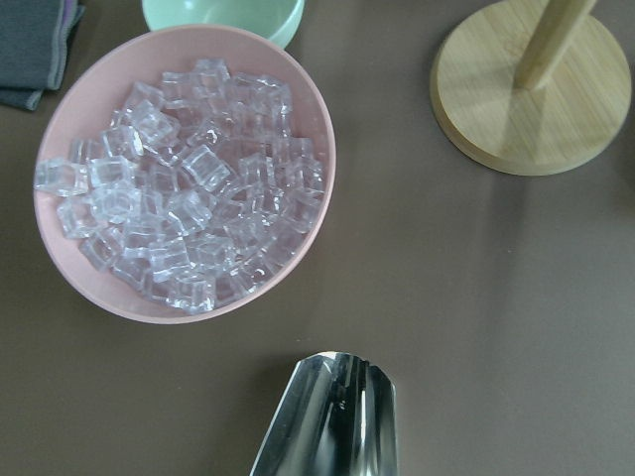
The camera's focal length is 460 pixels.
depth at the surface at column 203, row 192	34.0 centimeters
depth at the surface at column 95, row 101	32.7 centimeters
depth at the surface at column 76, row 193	31.3 centimeters
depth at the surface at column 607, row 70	35.3 centimeters
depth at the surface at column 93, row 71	31.5 centimeters
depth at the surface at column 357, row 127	38.3 centimeters
